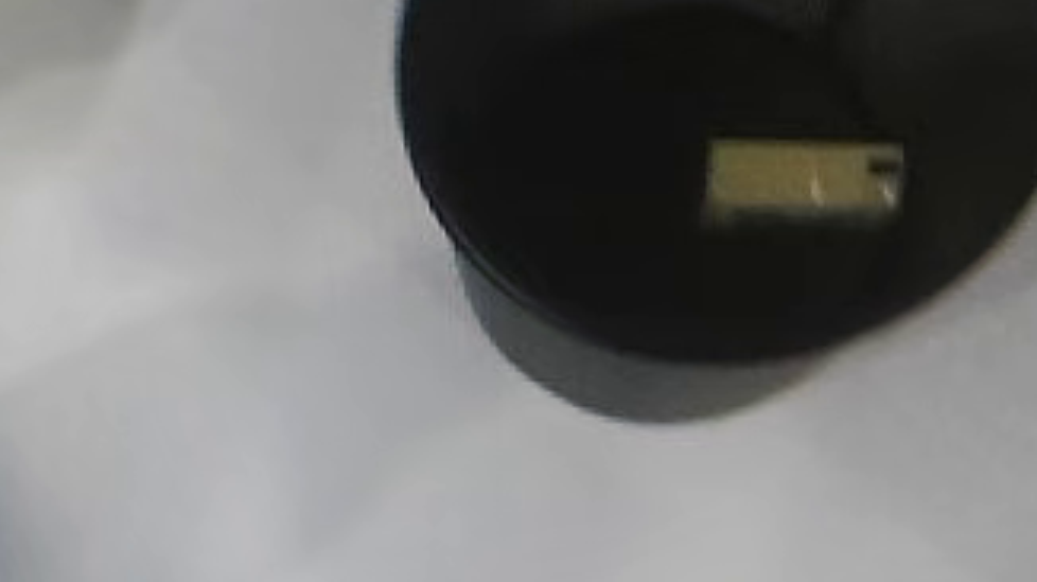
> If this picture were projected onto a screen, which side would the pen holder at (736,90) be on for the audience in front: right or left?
Right.
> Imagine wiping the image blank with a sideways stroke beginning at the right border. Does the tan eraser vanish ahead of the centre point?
Yes.
